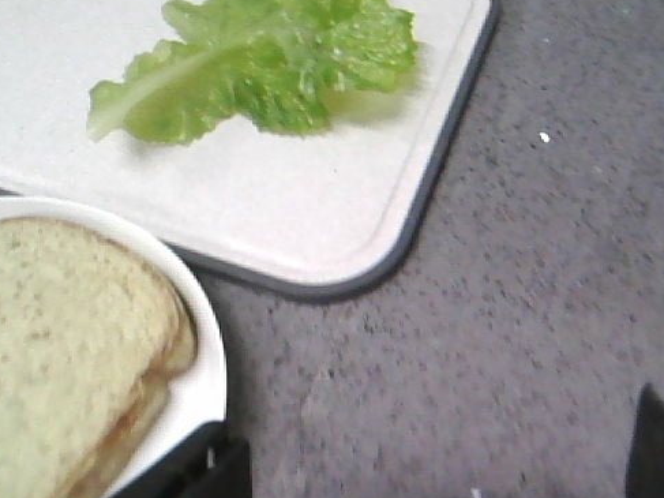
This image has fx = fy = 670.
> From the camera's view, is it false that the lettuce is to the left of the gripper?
no
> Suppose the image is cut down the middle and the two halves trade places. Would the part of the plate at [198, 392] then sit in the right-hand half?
yes
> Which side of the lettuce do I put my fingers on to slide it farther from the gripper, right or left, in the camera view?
right
